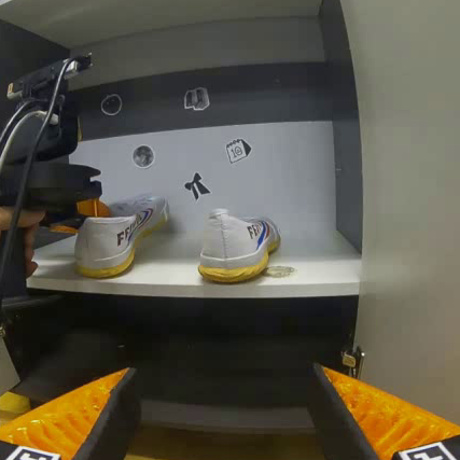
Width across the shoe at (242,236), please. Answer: 2.6 in
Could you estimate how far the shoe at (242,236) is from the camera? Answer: 13.1 in
